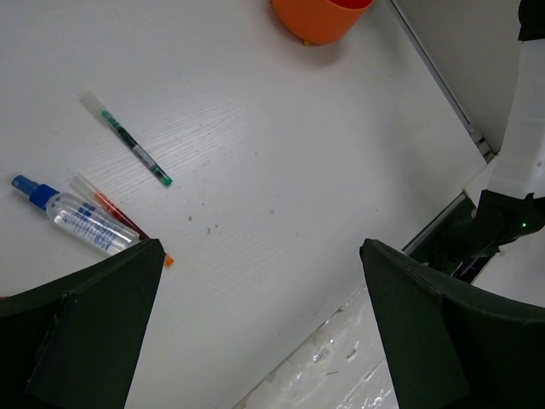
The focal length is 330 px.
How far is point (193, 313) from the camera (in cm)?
37.6
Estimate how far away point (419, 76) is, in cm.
64.9
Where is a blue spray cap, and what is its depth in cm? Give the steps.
Location: (38, 193)
Edge pixels: (14, 178), (47, 199)
Span in the image = sqrt((47 - 14)^2 + (199 - 178)^2) = 39 px
Actual span ≈ 3.7 cm
Distance = focal length * actual span / span in the image = 330 * 3.7 / 39 = 31.3 cm
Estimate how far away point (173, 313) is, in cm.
36.8
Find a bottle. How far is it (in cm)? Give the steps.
Location: (77, 216)
Edge pixels: (65, 230), (81, 200)
Span in the image = sqrt((81 - 65)^2 + (230 - 200)^2) = 34 px
Actual span ≈ 3.4 cm
Distance = focal length * actual span / span in the image = 330 * 3.4 / 34 = 33.0 cm
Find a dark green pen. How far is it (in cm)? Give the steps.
Location: (88, 98)
Edge pixels: (82, 93), (168, 186)
Span in the image = sqrt((168 - 82)^2 + (186 - 93)^2) = 127 px
Actual span ≈ 14.5 cm
Distance = focal length * actual span / span in the image = 330 * 14.5 / 127 = 37.7 cm
